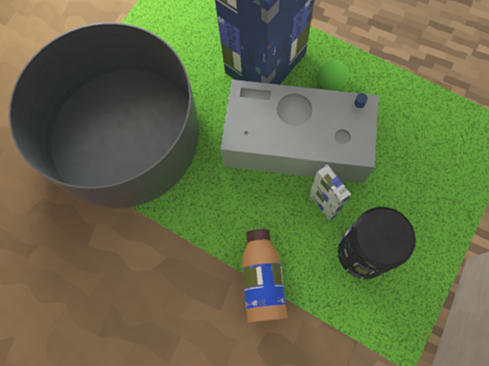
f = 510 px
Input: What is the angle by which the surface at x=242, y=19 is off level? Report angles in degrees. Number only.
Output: 90
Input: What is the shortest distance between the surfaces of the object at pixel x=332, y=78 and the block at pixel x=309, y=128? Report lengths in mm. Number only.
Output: 26
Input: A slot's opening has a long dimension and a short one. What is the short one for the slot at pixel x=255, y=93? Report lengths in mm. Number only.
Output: 14
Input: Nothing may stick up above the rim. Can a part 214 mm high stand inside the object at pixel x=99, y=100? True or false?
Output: False
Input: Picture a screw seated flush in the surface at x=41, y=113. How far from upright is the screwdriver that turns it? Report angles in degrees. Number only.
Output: 87
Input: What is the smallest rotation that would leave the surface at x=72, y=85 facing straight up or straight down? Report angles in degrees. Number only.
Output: 85
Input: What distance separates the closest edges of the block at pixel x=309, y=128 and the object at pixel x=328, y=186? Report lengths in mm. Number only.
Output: 15
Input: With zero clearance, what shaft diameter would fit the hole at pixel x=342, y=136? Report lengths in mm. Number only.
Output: 20
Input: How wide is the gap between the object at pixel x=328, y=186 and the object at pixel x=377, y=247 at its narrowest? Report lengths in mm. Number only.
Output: 25
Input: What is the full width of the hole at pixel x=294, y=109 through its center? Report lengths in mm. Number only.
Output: 45
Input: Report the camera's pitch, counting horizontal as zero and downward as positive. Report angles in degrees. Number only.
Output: 74
